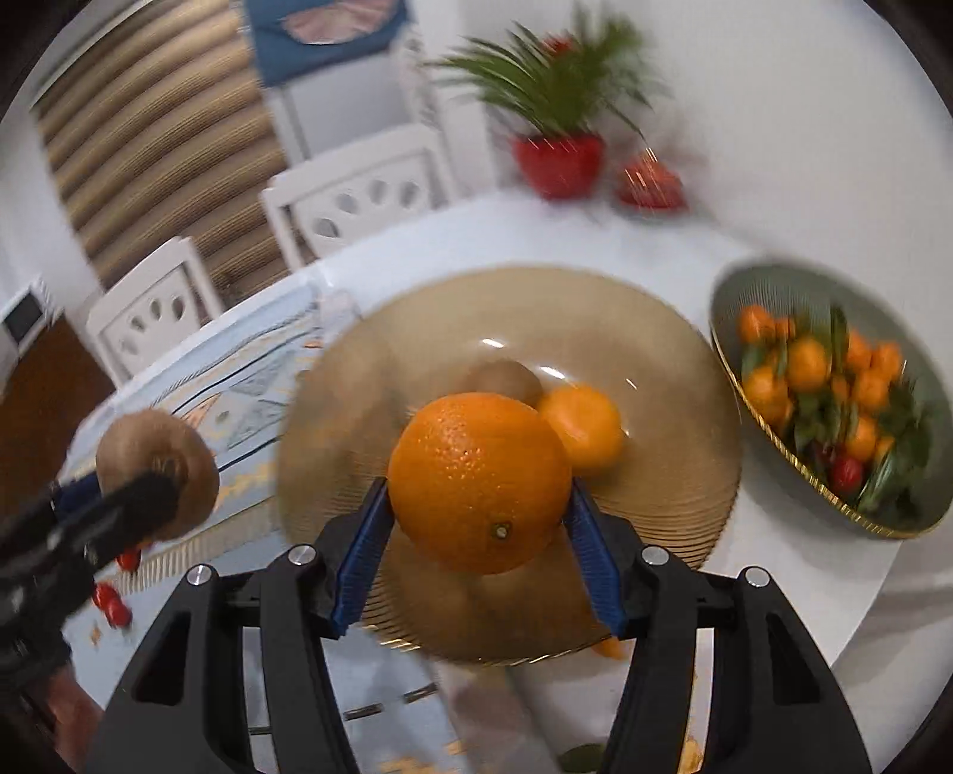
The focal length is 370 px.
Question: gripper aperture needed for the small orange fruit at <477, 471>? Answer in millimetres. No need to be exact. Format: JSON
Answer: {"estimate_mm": 55}

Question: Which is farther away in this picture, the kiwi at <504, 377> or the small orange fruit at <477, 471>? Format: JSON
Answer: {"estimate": "kiwi"}

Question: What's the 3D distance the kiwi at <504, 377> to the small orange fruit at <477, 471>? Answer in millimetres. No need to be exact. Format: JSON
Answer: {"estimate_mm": 140}

